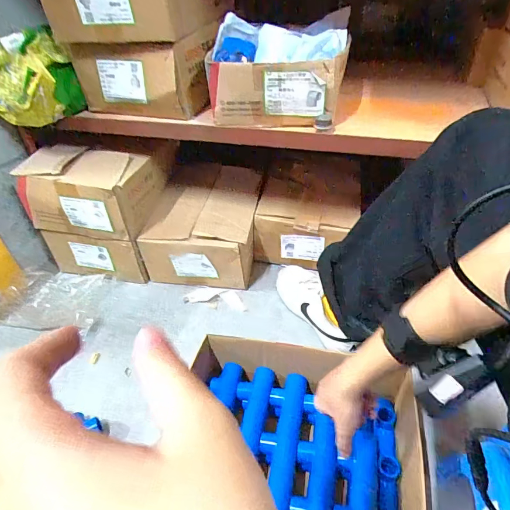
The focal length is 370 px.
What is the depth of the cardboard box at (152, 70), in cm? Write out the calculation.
Endpoints: (68, 49), (218, 25)
True span ≈ 27.6 cm
Span in the image = √((218 - 68)² + (49 - 25)²) = 152 px
Depth = focal length × true span / span in the image = 370 × 27.6 / 152 = 67.2 cm
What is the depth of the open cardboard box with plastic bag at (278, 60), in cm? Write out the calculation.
Endpoints: (204, 61), (347, 61)
True span ≈ 23.3 cm
Span in the image = 347 - 204 = 143 px
Depth = focal length × true span / span in the image = 370 × 23.3 / 143 = 60.3 cm
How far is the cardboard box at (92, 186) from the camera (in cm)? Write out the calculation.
Endpoints: (10, 173), (169, 171)
True span ≈ 32.0 cm
Span in the image = √((169 - 10)² + (173 - 171)²) = 159 px
Depth = focal length × true span / span in the image = 370 × 32.0 / 159 = 74.5 cm
